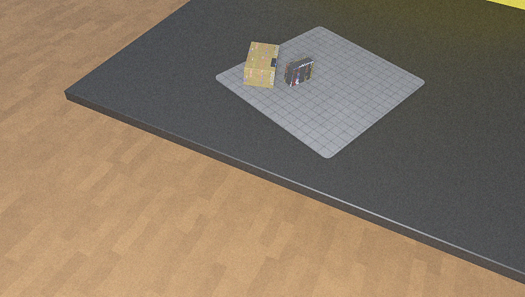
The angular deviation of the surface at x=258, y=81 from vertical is 0 degrees.
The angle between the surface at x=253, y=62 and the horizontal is 0 degrees.
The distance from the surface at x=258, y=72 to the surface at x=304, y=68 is 4.4in.
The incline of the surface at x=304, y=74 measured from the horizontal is 90 degrees.
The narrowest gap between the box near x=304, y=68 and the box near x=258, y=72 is 0.9in.
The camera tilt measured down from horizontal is 46 degrees.
